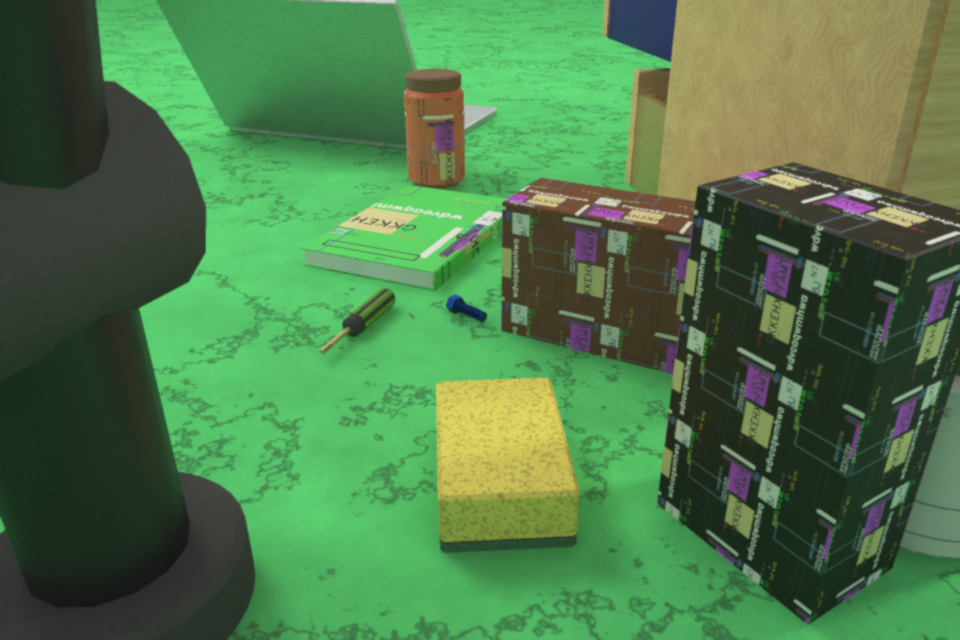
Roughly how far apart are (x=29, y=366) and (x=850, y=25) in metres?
0.432

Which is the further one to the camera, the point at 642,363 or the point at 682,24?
the point at 682,24

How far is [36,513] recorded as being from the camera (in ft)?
0.922

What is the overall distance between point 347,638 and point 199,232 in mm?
180

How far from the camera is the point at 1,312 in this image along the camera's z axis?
8.76 inches

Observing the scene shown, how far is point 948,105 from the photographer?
40.0cm

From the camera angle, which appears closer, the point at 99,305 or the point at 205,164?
the point at 99,305

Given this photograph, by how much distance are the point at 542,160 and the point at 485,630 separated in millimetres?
711

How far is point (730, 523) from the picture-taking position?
0.360m

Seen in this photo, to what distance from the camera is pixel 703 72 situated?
591 millimetres

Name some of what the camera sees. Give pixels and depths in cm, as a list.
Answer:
- bolt (464, 308): 58.7 cm
- book (410, 237): 69.2 cm

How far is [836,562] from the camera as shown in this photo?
1.064 feet

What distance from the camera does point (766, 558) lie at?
1.135 feet

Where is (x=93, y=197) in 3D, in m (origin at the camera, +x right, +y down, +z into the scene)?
(-0.122, -0.039, 0.245)

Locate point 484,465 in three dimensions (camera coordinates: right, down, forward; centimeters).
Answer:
(0.2, 7.1, 37.9)

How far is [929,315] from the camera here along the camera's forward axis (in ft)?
0.919

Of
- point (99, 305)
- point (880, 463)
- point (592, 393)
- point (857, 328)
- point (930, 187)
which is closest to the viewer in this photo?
point (99, 305)

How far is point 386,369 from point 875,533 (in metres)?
0.307
